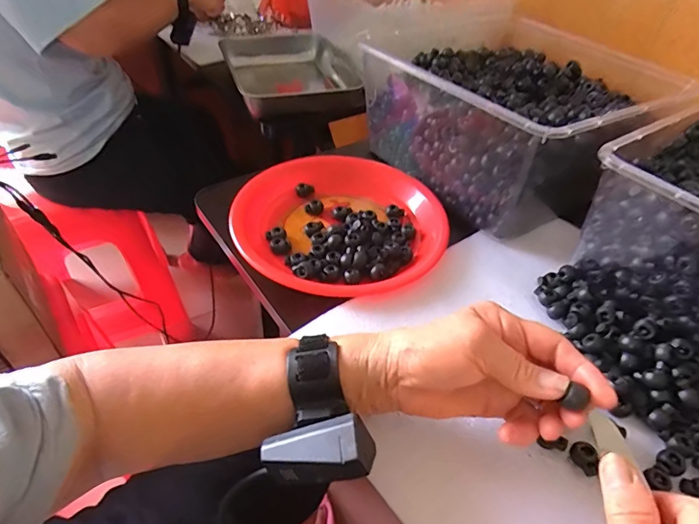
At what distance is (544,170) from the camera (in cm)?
44.6

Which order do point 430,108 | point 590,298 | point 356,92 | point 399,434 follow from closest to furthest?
1. point 399,434
2. point 590,298
3. point 430,108
4. point 356,92

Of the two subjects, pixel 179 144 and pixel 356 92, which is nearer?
pixel 356 92

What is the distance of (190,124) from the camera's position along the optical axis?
1.32 m

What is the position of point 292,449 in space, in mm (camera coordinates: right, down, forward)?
(-36, 119, 281)

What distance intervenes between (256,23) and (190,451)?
91.2cm

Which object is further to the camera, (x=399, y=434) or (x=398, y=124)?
(x=398, y=124)

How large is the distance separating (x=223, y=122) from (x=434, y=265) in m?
1.13

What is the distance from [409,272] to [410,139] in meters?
0.19

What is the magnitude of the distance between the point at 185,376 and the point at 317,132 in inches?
21.30

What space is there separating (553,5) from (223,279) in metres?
1.04

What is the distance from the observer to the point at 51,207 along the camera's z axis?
871 millimetres

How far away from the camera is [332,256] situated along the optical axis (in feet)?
1.48

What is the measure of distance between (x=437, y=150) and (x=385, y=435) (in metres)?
0.32

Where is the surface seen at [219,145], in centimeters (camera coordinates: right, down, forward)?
(-42.0, -37.6, 142.7)

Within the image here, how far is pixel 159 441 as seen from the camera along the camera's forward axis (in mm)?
297

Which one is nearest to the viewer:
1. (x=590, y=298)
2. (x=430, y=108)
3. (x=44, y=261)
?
(x=590, y=298)

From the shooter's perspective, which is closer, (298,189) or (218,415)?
(218,415)

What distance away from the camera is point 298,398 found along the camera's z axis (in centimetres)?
29.9

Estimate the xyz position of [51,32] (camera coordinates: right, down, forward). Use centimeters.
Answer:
(-44.1, -33.9, 65.3)

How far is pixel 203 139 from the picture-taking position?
1.38 metres

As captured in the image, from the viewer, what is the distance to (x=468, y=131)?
0.46 m

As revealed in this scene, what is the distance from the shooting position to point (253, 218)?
480 mm
